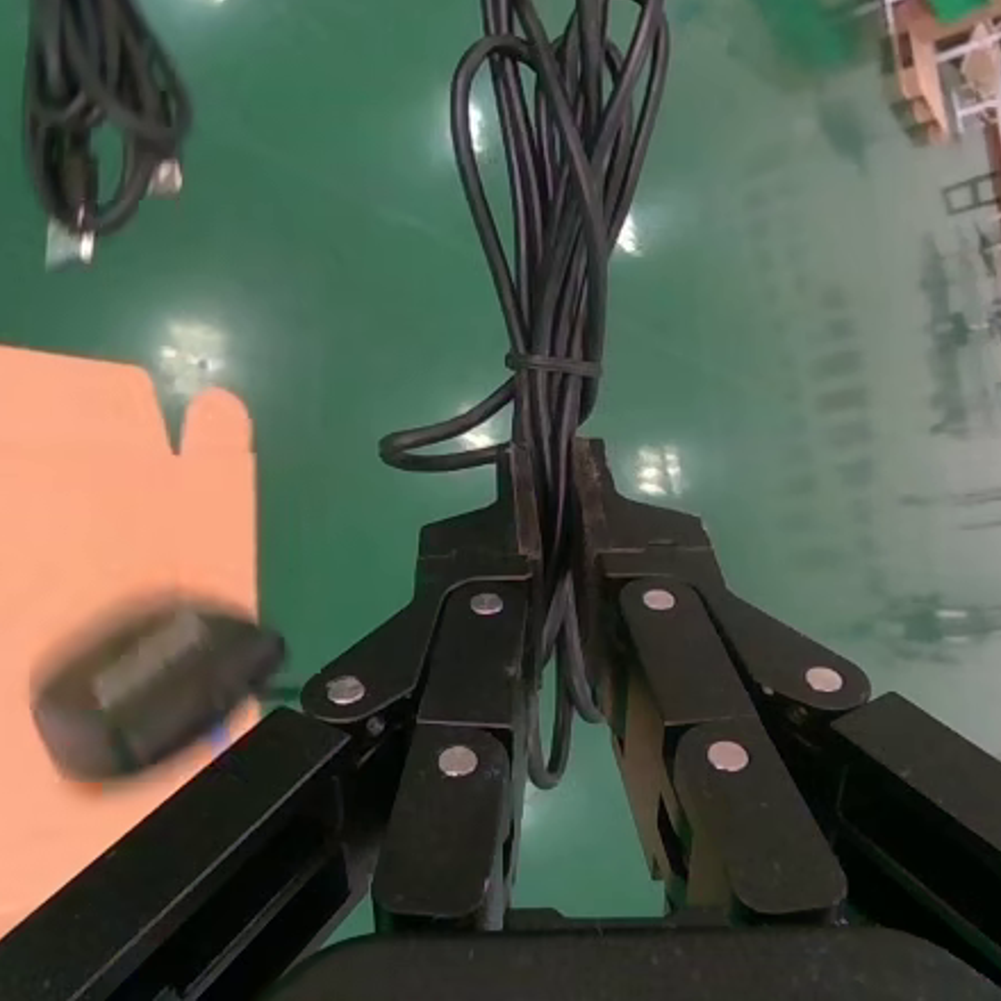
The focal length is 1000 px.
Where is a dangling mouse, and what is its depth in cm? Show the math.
Position in the image: (153, 688)
Opposite edges: (46, 747), (254, 620)
Size in pixels = sqrt((254 - 46)**2 + (747 - 620)**2) = 244 px
Real size ~ 14.3 cm
Depth = focal length * real size / size in pixels = 1000 * 14.3 / 244 = 58.6 cm
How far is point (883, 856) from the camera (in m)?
0.091
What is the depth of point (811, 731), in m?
0.097
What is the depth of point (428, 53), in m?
0.988
